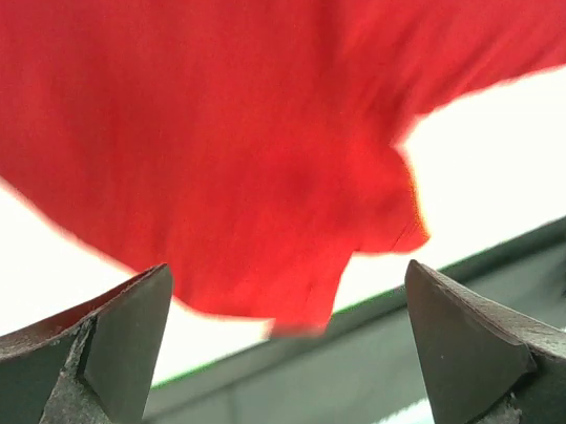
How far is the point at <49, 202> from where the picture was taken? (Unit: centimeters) 20.6 cm.
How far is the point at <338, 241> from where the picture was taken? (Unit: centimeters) 28.0 cm.
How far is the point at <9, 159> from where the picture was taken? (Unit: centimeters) 19.2 cm.
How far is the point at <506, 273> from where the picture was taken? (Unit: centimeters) 36.6 cm.
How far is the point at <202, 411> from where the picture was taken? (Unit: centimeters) 28.9 cm.
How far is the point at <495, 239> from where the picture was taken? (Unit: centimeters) 34.9 cm.
